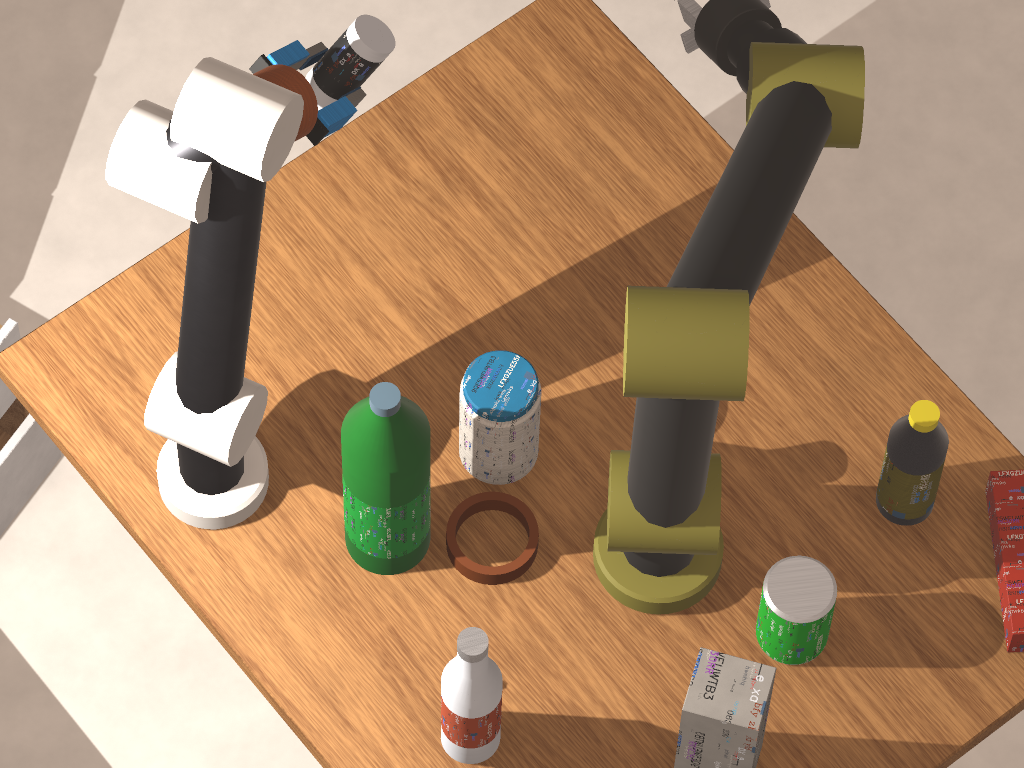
The distance from the camera to the bottle @ column 351, row 59 comes out to 13.2 feet.
The box @ column 724, row 712 sits 12.9 feet from the camera.
Measured in 3D, the distance from the bottle @ column 351, row 59 to the box @ column 724, row 712 is 2.4 feet.
Of point column 485, row 582 and point column 802, row 197, the one in front from the camera's view is point column 485, row 582.
Point column 521, row 514 lies at roughly 13.8 feet from the camera.
Measured from the camera, point column 421, row 638 is 13.7 feet away.
Measured from the camera, point column 804, row 671 is 13.6 feet away.
